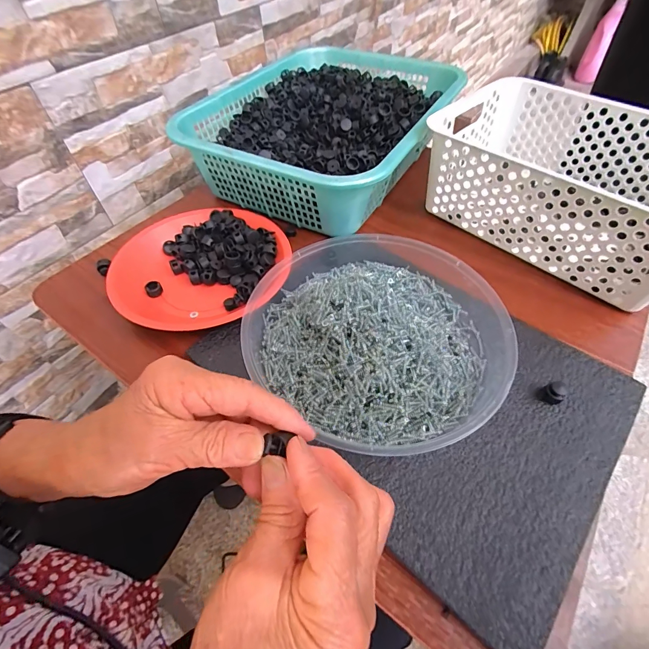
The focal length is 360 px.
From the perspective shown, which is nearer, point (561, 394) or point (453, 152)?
point (561, 394)

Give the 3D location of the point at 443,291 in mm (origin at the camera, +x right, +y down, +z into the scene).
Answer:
(126, -35, 380)

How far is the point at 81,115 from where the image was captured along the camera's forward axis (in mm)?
461

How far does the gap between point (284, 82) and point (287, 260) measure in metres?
0.38

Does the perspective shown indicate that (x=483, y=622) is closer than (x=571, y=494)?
Yes

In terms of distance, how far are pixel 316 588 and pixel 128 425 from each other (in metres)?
0.11

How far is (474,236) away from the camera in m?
0.45

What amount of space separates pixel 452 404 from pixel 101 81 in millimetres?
575

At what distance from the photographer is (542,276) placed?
0.41m

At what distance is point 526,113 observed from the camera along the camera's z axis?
1.622 feet

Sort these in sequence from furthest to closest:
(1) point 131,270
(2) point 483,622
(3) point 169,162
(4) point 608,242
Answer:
(3) point 169,162, (1) point 131,270, (4) point 608,242, (2) point 483,622

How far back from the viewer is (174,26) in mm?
509

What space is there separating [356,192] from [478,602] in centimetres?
35.9

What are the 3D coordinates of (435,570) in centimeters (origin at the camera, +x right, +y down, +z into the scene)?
(7.3, 16.2, 23.6)

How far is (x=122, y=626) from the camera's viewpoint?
264 mm

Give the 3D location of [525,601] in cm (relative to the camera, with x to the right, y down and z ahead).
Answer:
(12.6, 17.4, 22.5)

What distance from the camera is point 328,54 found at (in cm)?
61.7

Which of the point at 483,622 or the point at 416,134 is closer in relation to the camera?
the point at 483,622

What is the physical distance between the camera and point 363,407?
0.29m

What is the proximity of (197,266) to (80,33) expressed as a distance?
1.031 ft

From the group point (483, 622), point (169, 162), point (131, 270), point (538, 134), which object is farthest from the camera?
point (169, 162)

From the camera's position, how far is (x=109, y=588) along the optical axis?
1.007ft

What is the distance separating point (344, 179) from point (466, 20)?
1467 mm
